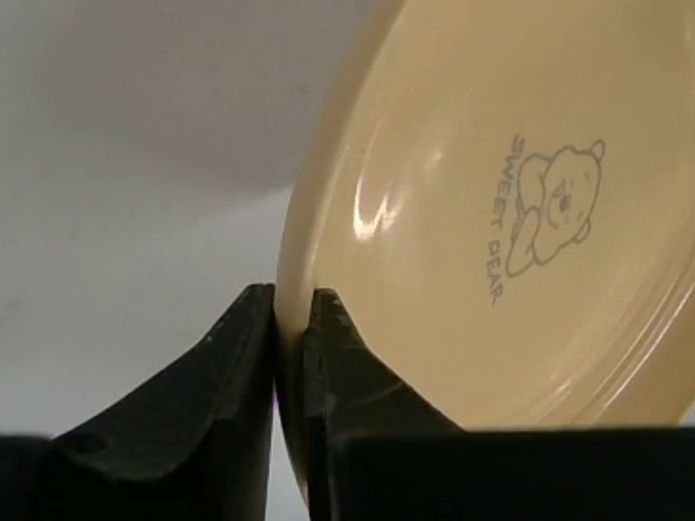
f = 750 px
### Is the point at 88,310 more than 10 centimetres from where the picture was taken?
Yes

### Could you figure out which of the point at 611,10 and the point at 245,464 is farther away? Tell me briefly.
the point at 611,10

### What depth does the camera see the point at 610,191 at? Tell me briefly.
That's 20.0 centimetres.

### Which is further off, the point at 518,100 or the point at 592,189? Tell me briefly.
The point at 592,189 is further.

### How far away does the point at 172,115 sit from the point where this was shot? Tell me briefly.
Somewhere near 25.0 centimetres.

